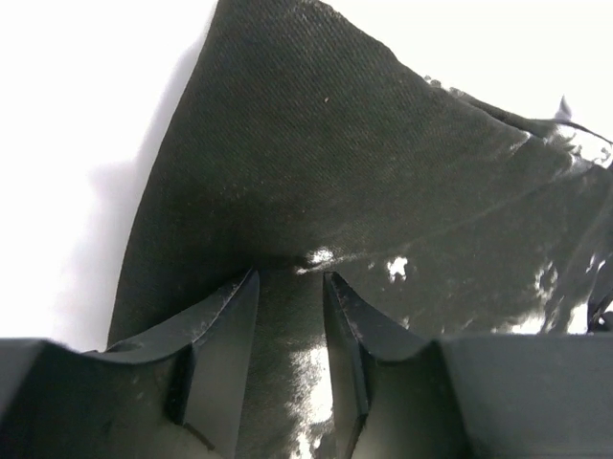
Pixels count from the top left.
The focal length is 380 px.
Prompt: For the log: distance between point x=227, y=407 and point x=422, y=33? Report lengths in centimeters.
Response: The vector from point x=227, y=407 to point x=422, y=33 has a length of 16.1 cm.

Prompt: For the log: distance between point x=236, y=120 and point x=568, y=115? Report lengths in centimeters.
Response: The vector from point x=236, y=120 to point x=568, y=115 has a length of 24.2 cm.

Prompt: For the log: distance between point x=493, y=215 and point x=336, y=172? Report lengths in centimeters.
Response: The vector from point x=493, y=215 to point x=336, y=172 has a length of 12.4 cm.

Prompt: Who's closer to the camera, point x=336, y=172 or point x=236, y=120?
Response: Looking at point x=336, y=172 and point x=236, y=120, the camera sits closer to point x=236, y=120.

Prompt: Point x=568, y=115 vs point x=227, y=407: is the first one nearer the camera?
Response: No.

